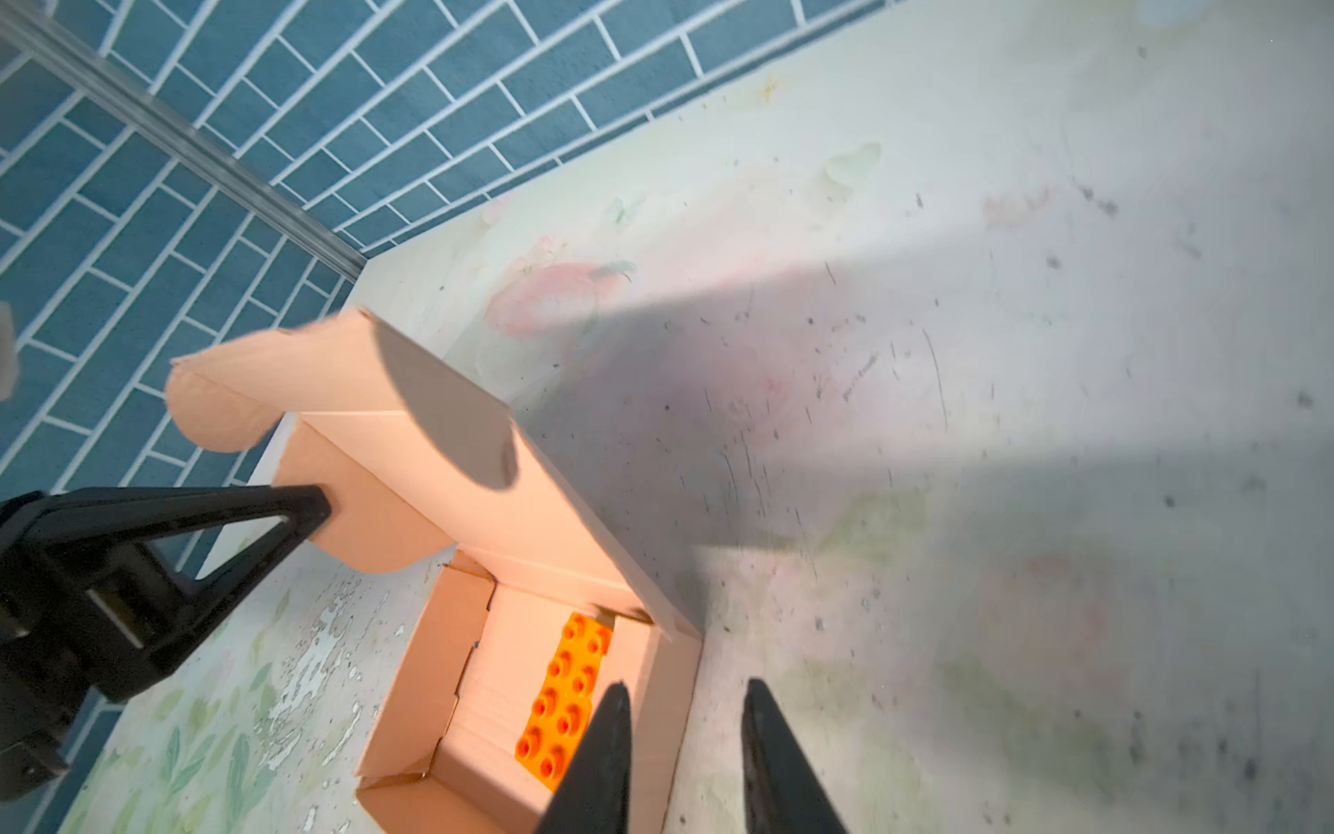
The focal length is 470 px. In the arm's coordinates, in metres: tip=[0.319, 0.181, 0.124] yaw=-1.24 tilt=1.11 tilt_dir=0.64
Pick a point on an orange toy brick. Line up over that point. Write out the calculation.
Orange toy brick: pixel (563, 707)
Going straight down, the gripper lands at: (831, 724)
Gap right in the picture ≈ -0.115 m
Gap up in the picture ≈ 0.008 m
Picture right, in the arm's axes = (cos(yaw), sin(yaw)) = (cos(-1.24), sin(-1.24)) = (0.325, -0.946)
Picture up, in the arm's axes = (-sin(yaw), cos(yaw)) = (0.946, 0.325)
Move = gap right × picture right + gap up × picture up = -0.115 × (0.325, -0.946) + 0.008 × (0.946, 0.325) = (-0.030, 0.111) m
New position = tip + move = (0.319, 0.181) + (-0.030, 0.111) = (0.289, 0.292) m
Length of the move = √((-0.030)² + 0.111²) = 0.115 m
Lined up to begin with (within 0.02 m)? 0.115 ≥ 0.02, so no
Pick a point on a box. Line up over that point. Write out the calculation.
Box: pixel (428, 505)
Going straight down, the gripper lands at: (831, 724)
Gap right in the picture ≈ -0.158 m
Gap up in the picture ≈ 0.087 m
Picture right, in the arm's axes = (cos(yaw), sin(yaw)) = (cos(-1.24), sin(-1.24)) = (0.325, -0.946)
Picture up, in the arm's axes = (-sin(yaw), cos(yaw)) = (0.946, 0.325)
Move = gap right × picture right + gap up × picture up = -0.158 × (0.325, -0.946) + 0.087 × (0.946, 0.325) = (0.031, 0.178) m
New position = tip + move = (0.319, 0.181) + (0.031, 0.178) = (0.350, 0.359) m
Length of the move = √(0.031² + 0.178²) = 0.181 m
Lined up to begin with (within 0.02 m)? 0.181 ≥ 0.02, so no
